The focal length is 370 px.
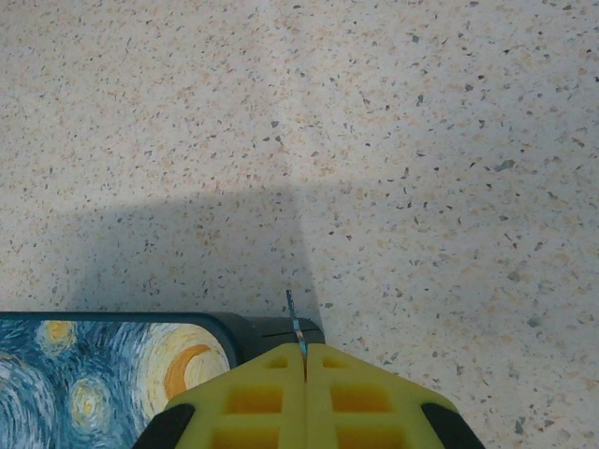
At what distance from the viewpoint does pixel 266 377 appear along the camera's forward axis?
0.243 feet

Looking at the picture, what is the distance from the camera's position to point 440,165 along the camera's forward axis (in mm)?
156

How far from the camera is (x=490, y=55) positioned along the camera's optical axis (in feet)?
0.52

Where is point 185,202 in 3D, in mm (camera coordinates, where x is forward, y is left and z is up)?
(201, 63, 14)

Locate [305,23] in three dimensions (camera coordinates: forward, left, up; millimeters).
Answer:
(196, -3, 110)

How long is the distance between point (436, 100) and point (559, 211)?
0.222 ft

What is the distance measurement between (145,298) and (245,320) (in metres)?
0.12

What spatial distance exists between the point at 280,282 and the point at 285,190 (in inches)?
1.75

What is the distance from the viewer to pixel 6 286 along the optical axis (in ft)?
0.80

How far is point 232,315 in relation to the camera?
0.10m

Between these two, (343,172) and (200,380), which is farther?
(343,172)

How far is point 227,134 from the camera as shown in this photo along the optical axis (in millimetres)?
200

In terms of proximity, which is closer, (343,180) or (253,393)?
(253,393)

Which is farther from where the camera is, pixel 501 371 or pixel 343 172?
pixel 343 172

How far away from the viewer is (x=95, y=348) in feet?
0.35

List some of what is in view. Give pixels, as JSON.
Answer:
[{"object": "key", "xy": [296, 326]}]

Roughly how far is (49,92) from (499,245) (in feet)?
1.02

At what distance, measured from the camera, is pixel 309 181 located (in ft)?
0.58
